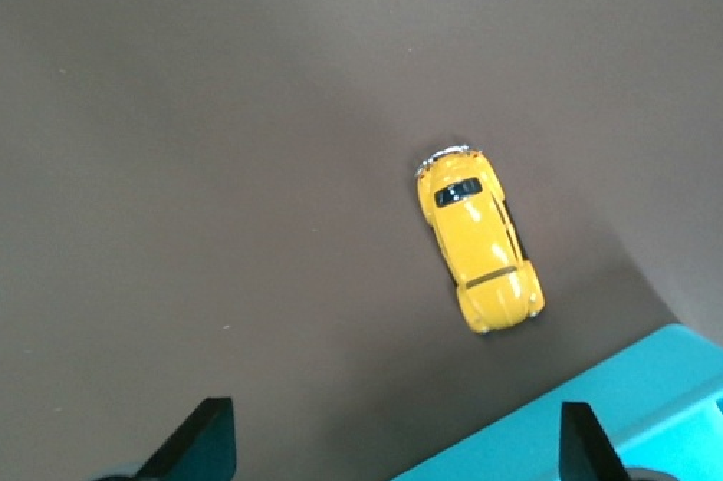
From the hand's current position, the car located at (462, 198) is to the right.
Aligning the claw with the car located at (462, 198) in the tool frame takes 25 mm right and 50 mm up.
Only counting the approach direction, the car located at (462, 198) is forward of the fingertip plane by 145 mm.
